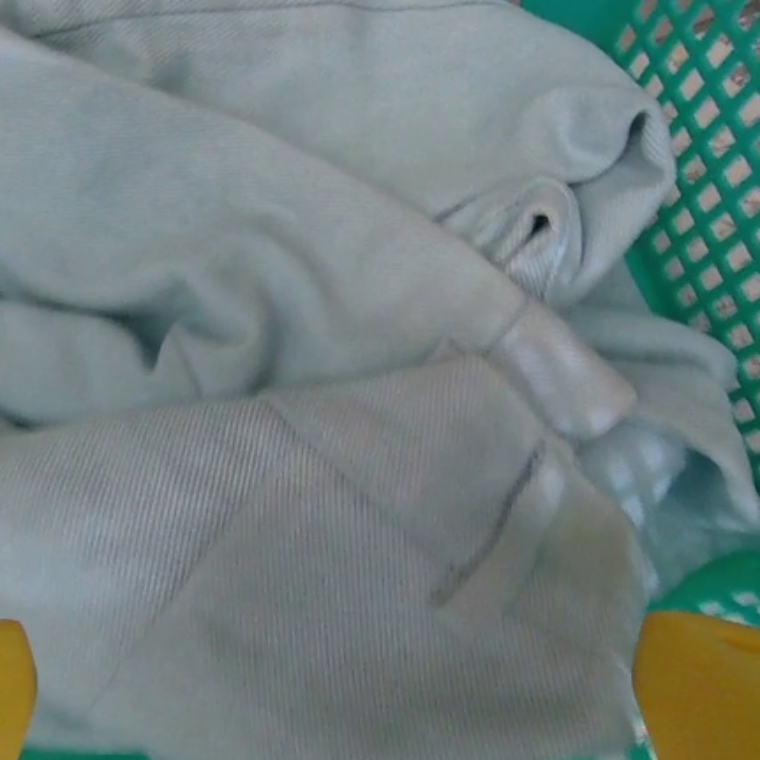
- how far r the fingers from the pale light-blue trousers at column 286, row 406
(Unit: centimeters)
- Approx. 7.4cm.
